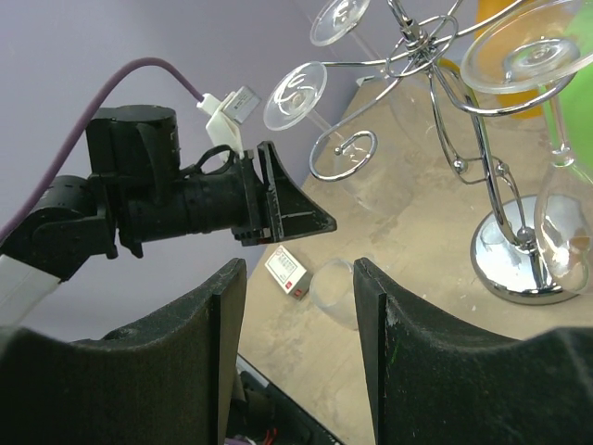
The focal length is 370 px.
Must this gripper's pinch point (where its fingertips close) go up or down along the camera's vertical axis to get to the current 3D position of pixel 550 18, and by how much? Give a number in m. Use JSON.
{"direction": "up", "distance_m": 0.121}

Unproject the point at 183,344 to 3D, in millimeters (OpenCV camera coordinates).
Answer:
(-23, 23, 72)

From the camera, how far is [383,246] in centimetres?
61.3

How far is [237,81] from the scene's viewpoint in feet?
2.563

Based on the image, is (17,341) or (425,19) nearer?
(17,341)

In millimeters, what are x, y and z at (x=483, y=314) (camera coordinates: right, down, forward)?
(225, 109, 451)

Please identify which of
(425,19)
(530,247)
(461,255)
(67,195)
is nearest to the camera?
(67,195)

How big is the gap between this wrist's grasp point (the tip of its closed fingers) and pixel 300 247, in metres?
0.605

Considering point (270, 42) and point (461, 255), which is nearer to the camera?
point (461, 255)

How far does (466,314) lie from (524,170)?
22.8 cm

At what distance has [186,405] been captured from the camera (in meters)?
0.073

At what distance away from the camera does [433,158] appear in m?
0.644

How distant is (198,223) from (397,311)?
26.2 cm

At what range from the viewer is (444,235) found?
54.7 centimetres

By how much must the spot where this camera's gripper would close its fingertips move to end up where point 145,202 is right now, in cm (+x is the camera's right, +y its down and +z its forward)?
(-12.9, -3.6, 15.2)

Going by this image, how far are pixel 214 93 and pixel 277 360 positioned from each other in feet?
1.783

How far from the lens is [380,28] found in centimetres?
79.3

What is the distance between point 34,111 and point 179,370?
699mm

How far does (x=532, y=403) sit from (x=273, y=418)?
0.588 meters

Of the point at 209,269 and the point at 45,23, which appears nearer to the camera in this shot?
the point at 45,23

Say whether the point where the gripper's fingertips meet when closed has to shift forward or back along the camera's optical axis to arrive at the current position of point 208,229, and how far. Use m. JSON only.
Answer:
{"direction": "forward", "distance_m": 0.184}

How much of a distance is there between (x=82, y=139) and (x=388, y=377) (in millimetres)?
701

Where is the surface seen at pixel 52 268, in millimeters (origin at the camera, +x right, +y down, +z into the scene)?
(-209, 34, 300)

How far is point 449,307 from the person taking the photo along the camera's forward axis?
1.586 ft

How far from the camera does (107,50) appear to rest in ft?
2.079

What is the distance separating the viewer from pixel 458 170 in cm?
30.8

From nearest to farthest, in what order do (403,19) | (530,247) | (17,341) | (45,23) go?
(17,341)
(403,19)
(530,247)
(45,23)
